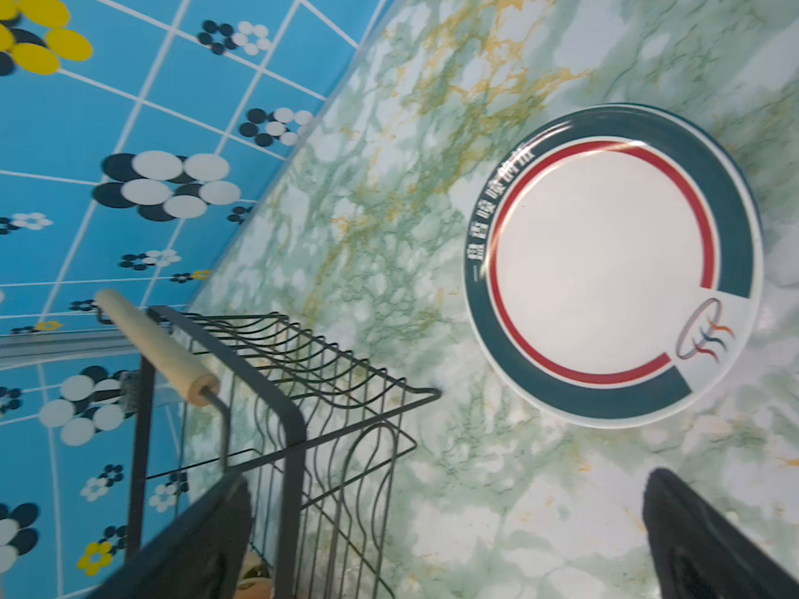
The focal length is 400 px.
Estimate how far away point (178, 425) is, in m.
0.85
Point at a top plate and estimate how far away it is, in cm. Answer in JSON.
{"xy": [615, 240], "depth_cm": 26.4}
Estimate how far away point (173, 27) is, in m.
0.41
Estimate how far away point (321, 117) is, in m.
0.52
